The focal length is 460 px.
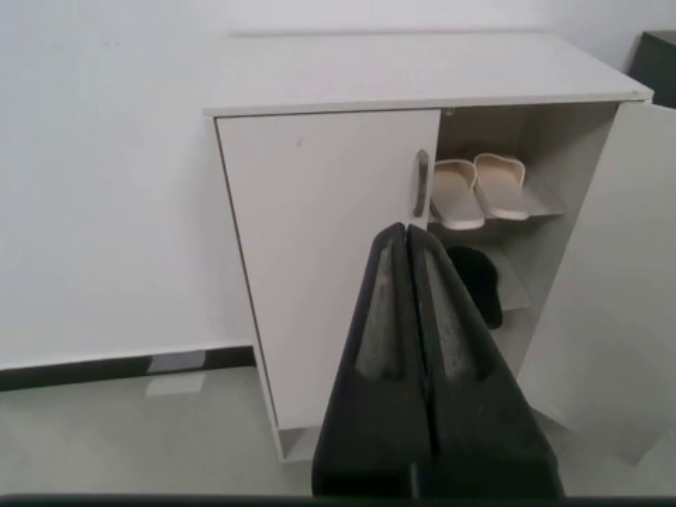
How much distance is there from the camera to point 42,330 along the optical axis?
97.7cm

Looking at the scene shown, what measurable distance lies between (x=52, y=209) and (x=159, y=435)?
501 millimetres

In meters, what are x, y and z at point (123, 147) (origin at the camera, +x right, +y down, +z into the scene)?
(-0.343, -0.170, 0.758)

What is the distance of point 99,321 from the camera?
0.981 m

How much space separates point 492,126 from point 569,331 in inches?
15.06

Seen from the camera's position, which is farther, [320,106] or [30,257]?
[30,257]

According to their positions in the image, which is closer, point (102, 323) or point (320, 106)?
point (320, 106)

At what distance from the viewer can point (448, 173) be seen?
28.08 inches

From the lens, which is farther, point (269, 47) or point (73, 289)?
point (73, 289)

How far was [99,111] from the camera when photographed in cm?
72.1

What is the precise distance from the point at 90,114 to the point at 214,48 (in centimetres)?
21.8

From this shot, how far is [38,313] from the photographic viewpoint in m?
0.949

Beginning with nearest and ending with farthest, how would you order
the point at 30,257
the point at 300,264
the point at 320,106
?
the point at 320,106
the point at 300,264
the point at 30,257

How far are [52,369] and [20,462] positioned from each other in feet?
0.619

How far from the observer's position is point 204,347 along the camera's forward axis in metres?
1.061

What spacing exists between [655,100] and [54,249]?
1.072 metres

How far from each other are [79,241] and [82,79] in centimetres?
30.0

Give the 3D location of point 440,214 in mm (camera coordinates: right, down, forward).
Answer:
(147, -55, 651)

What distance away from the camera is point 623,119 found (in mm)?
546

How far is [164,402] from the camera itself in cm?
103.6

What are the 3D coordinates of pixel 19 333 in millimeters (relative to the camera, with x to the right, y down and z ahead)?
(-652, 164, 974)

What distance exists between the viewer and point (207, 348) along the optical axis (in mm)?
1063

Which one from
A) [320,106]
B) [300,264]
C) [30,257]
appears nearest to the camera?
[320,106]
